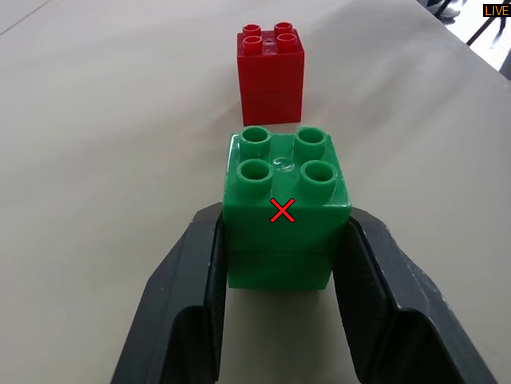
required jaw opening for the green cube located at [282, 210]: 32 millimeters
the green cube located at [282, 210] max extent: 50 millimeters
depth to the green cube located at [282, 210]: 78 millimeters
